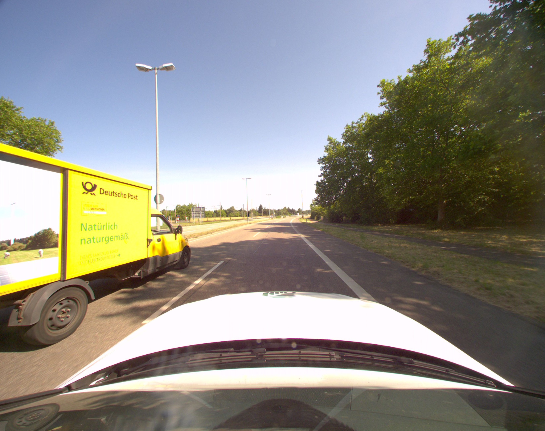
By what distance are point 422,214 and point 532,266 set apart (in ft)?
69.5

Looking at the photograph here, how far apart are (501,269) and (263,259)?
22.1 ft

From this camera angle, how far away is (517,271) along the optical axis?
5337 millimetres

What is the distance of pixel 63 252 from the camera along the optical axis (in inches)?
100.0

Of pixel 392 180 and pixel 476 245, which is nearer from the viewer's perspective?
pixel 476 245

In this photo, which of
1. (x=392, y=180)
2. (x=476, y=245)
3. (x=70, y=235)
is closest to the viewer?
(x=70, y=235)

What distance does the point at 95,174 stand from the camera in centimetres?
301

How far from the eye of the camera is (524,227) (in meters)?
18.3

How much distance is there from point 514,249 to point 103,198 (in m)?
14.2

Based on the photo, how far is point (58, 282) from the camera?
2491mm

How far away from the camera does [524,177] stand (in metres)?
10.7

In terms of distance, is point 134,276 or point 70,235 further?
point 134,276

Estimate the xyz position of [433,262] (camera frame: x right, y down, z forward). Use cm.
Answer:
(454, 138, 587)

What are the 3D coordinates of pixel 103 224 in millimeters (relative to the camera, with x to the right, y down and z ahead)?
(-2652, 160, 3128)

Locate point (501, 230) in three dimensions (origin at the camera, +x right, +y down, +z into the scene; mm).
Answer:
(18365, 1321, 16654)

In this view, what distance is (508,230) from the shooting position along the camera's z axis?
55.2 feet

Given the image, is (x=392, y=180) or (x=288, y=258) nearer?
(x=288, y=258)

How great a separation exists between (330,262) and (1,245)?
6.46 meters

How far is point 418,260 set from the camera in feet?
20.9

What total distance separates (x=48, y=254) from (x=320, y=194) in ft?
111

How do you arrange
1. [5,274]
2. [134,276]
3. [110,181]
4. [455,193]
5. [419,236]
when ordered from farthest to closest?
[455,193], [419,236], [134,276], [110,181], [5,274]

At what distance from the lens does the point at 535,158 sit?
802 centimetres

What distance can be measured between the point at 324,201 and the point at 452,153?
21438 millimetres
